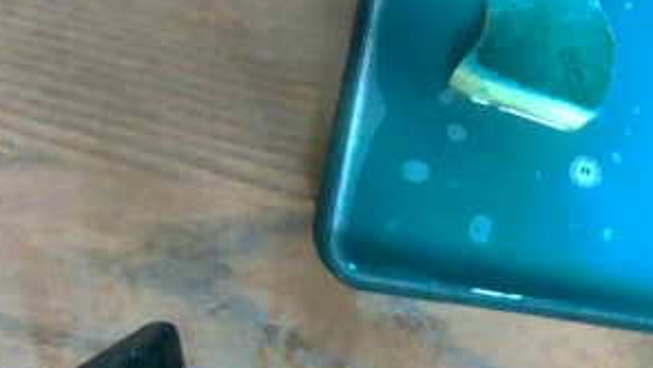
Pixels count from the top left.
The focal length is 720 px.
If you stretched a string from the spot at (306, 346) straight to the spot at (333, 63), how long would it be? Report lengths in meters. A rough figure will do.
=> 0.13
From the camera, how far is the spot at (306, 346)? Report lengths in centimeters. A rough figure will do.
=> 31
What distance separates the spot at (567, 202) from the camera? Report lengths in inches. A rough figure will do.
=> 12
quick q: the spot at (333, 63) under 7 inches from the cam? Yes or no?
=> no
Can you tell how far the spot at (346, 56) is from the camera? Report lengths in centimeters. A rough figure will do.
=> 34
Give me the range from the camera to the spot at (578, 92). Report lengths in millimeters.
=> 301
